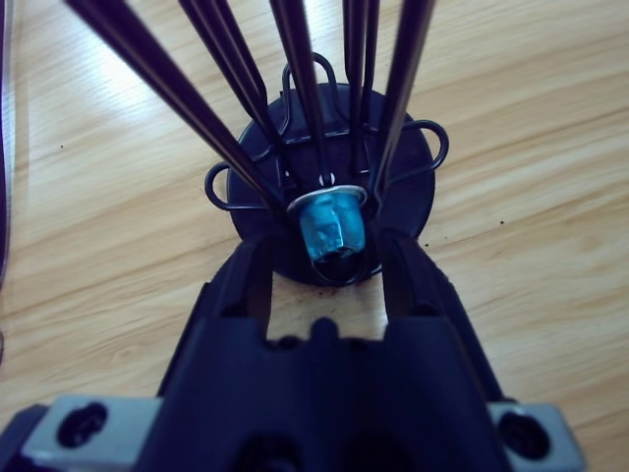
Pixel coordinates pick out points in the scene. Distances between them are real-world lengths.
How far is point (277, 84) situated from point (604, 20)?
0.197 m

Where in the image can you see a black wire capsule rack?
(329, 186)

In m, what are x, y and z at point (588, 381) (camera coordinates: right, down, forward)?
(0.130, 0.064, 0.139)

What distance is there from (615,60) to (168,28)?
26.9 cm

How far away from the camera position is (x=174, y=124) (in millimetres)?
175

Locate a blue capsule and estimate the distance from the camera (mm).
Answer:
(329, 231), 119 mm

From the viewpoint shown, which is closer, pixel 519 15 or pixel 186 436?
pixel 186 436

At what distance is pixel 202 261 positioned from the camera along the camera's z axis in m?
0.164

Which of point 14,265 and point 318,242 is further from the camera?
point 14,265

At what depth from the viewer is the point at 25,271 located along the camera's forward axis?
0.570 ft

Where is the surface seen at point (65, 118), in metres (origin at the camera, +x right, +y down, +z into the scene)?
(-0.165, -0.085, 0.183)

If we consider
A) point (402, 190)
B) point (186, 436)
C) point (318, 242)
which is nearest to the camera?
point (186, 436)

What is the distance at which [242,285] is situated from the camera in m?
0.077

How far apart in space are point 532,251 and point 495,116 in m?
0.075

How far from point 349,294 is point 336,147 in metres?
0.079

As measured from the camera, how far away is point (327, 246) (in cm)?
11.9

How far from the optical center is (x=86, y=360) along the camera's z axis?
0.537 ft

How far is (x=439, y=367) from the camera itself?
0.173ft

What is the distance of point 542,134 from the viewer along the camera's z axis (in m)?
0.155
